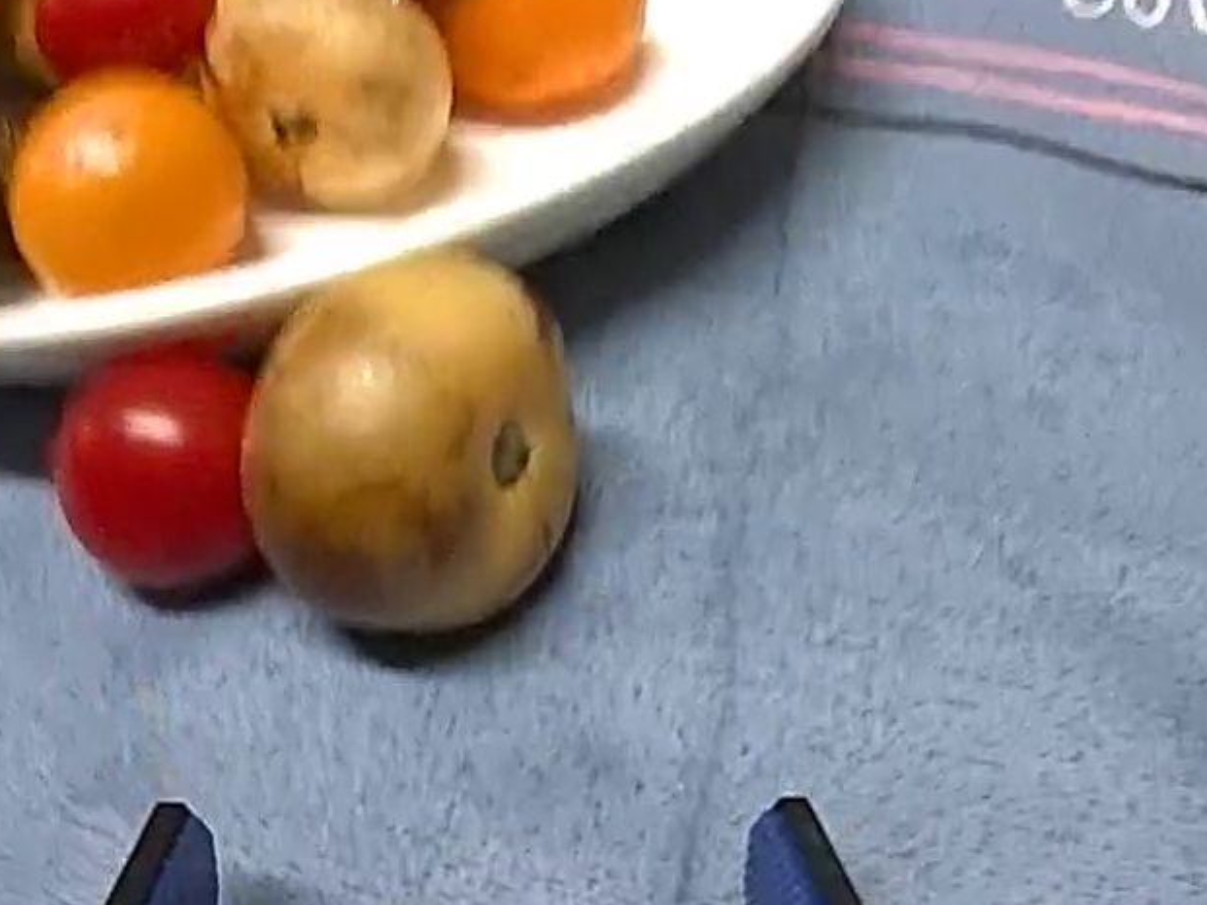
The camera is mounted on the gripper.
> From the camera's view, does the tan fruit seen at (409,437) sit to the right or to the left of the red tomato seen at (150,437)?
Right
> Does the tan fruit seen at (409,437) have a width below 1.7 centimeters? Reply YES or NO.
NO
